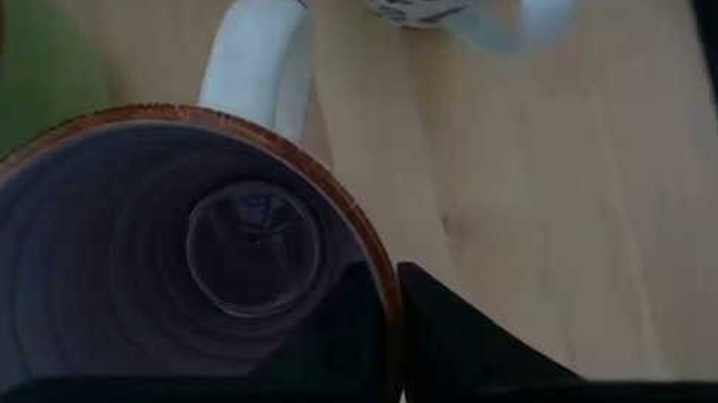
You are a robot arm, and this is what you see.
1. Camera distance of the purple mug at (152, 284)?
The depth is 13.8 cm.
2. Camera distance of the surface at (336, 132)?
The depth is 23.5 cm.
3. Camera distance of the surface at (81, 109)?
The depth is 18.0 cm.
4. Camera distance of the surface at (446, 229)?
The depth is 23.6 cm.
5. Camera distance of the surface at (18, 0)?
The depth is 13.7 cm.
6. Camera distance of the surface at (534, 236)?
The depth is 23.8 cm.
